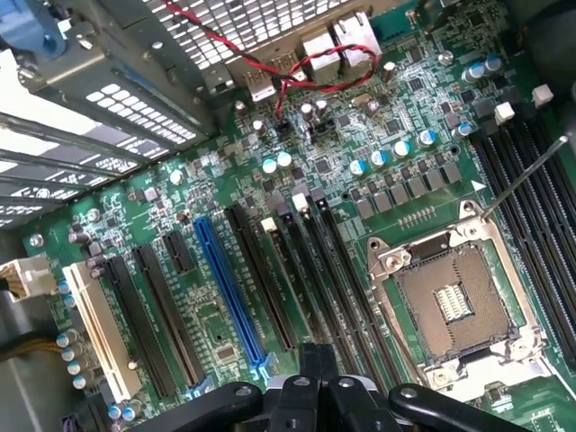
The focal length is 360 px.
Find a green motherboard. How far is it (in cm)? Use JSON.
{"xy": [214, 193], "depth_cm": 21.4}
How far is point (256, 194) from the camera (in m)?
0.21
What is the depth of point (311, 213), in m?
0.21
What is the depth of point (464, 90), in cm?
19.9
